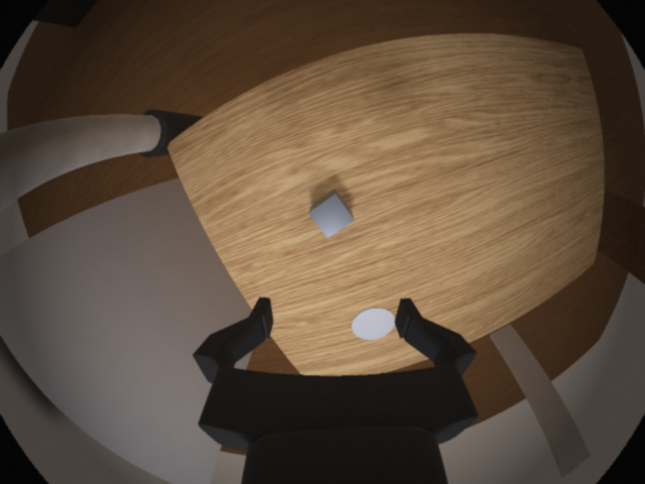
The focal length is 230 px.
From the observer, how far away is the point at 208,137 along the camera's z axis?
1.028 ft

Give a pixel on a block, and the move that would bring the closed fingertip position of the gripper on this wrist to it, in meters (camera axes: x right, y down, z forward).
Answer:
(331, 213), offset (0.003, -0.085, 0.169)

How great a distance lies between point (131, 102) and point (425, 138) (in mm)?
1586

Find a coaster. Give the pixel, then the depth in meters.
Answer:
(373, 323), 0.440 meters

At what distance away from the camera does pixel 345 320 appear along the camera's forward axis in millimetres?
444

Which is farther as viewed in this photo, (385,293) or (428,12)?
(428,12)

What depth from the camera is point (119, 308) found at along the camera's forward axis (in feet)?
1.167

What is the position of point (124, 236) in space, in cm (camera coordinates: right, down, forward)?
(-50.8, -1.4, 42.6)

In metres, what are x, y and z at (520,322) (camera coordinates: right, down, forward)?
(1.752, 0.709, 1.378)

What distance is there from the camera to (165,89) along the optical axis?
834mm

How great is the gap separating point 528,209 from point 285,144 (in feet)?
1.608

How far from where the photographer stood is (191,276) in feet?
2.115

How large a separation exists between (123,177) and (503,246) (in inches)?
72.61

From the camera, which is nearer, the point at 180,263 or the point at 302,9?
the point at 180,263

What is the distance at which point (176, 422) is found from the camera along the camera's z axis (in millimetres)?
351

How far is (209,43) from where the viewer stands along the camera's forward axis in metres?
0.745

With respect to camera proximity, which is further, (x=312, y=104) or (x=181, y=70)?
(x=181, y=70)

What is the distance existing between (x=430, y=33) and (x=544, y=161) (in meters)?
0.957

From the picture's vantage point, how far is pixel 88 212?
32.3cm
